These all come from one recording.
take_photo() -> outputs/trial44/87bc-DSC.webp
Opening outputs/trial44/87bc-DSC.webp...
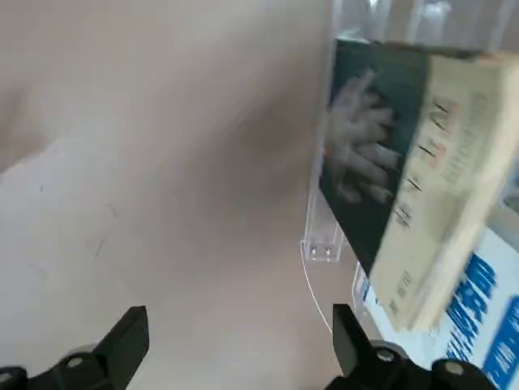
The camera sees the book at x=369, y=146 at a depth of 0.25 meters.
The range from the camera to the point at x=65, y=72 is 0.34 meters.
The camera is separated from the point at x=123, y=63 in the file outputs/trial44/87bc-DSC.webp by 0.34 meters.
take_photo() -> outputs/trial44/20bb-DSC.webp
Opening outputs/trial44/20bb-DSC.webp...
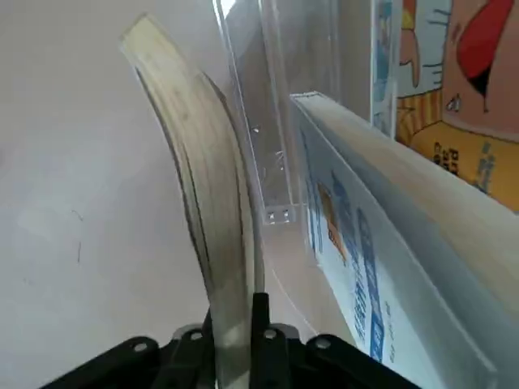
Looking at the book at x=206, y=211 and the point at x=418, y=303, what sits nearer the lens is the book at x=206, y=211.
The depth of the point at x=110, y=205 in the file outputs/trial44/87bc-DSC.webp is 0.43 meters.
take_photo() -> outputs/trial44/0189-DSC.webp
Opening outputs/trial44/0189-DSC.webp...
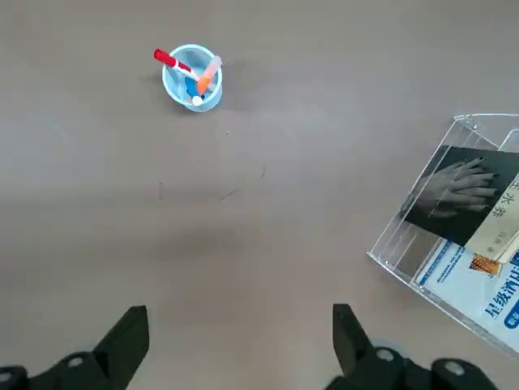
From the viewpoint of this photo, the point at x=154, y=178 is 0.59 meters away.
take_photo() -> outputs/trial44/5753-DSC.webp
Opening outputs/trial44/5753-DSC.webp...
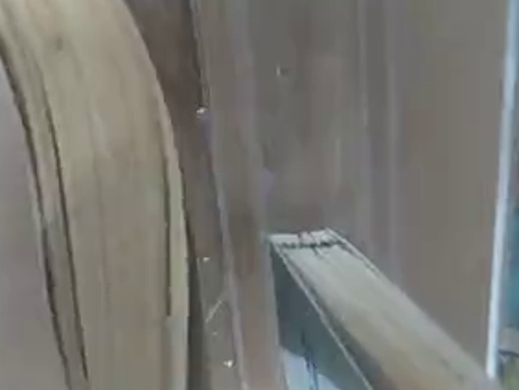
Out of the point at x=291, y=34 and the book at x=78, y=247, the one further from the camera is the point at x=291, y=34.
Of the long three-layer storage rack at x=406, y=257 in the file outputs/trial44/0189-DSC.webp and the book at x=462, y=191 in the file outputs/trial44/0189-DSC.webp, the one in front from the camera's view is the book.
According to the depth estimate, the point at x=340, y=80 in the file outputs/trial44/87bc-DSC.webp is 0.30 meters from the camera.
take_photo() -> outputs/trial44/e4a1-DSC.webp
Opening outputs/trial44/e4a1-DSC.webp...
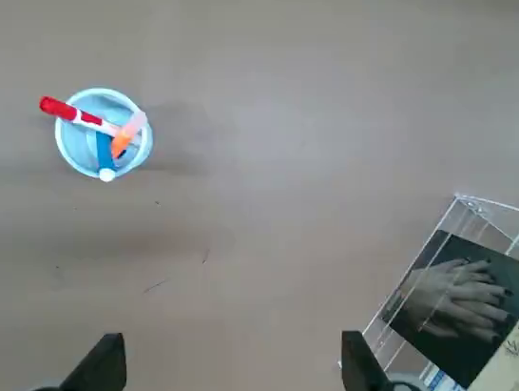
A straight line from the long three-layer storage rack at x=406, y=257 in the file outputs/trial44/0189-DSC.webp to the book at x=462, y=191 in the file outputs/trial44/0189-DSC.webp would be 0.18 meters long.
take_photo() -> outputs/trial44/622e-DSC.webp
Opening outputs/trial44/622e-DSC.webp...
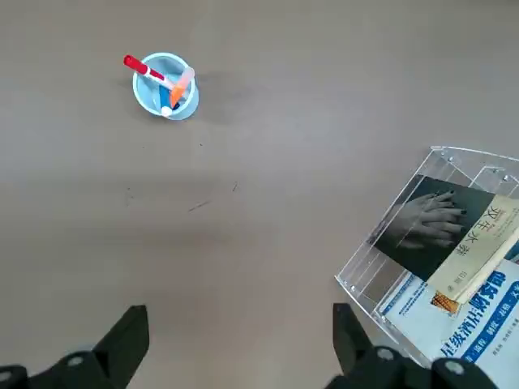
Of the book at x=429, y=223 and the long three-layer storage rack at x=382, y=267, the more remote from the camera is the long three-layer storage rack.
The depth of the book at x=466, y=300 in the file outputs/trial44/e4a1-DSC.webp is 0.46 meters.
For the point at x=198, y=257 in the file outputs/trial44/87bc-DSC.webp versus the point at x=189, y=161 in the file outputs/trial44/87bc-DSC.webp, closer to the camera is the point at x=189, y=161 in the file outputs/trial44/87bc-DSC.webp.
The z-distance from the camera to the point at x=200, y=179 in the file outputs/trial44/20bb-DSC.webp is 0.11 meters.
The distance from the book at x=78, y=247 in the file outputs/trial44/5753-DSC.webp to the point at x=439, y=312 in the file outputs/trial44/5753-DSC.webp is 0.29 meters.
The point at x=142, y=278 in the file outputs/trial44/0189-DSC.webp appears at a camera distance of 0.61 meters.
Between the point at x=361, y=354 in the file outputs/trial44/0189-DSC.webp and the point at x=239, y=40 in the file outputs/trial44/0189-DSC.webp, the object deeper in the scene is the point at x=239, y=40 in the file outputs/trial44/0189-DSC.webp.
